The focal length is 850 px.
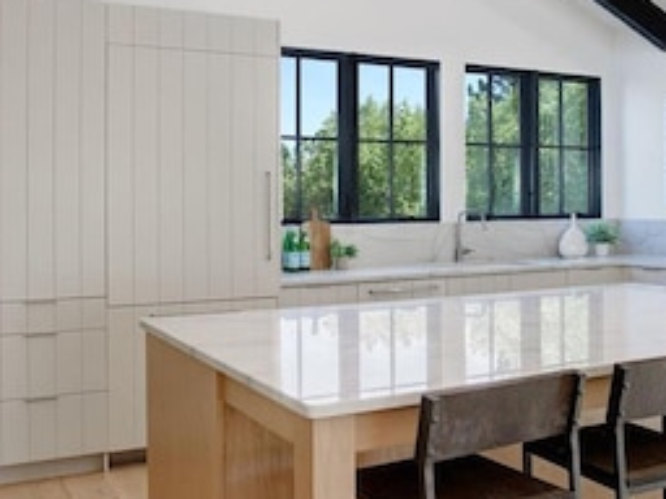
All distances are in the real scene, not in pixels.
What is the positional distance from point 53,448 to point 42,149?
1394 millimetres

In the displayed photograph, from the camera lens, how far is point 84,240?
13.4 ft

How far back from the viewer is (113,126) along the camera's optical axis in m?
4.12

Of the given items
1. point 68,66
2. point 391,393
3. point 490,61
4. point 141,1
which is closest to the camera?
point 391,393

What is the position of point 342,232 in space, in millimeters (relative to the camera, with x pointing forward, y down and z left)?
(5382, -112, -65)

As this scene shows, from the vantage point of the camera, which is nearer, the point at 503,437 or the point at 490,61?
the point at 503,437

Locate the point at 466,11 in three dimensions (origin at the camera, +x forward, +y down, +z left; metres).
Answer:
(5.80, -1.66, -0.94)

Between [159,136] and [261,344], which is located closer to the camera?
[261,344]

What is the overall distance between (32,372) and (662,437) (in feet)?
9.25

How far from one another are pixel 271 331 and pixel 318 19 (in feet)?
9.97

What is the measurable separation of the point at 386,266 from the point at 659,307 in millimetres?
2474

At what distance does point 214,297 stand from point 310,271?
903 mm

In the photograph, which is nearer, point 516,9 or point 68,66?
point 68,66

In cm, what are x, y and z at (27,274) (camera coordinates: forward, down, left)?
(398, 11, 140)

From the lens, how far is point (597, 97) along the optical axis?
21.3 feet

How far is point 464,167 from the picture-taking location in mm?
5804

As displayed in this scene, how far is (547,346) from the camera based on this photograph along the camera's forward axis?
2.42 meters

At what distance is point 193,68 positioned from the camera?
429 cm

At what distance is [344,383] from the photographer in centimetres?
203

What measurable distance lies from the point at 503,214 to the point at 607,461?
12.9ft

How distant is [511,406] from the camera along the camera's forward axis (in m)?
1.95

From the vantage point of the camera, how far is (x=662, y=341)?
8.13 feet

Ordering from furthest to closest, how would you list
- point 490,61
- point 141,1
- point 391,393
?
point 490,61
point 141,1
point 391,393
